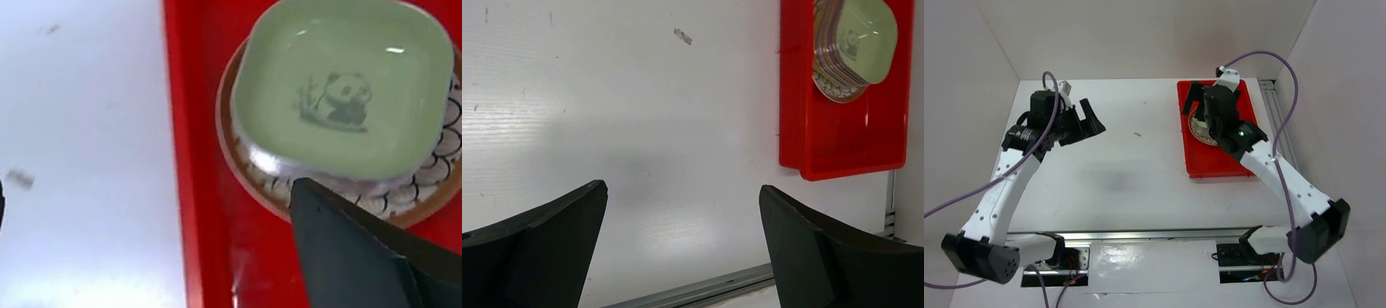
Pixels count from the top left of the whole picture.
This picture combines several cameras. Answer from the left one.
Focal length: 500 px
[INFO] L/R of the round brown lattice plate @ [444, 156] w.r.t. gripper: right
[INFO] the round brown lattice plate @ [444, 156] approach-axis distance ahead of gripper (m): 0.149
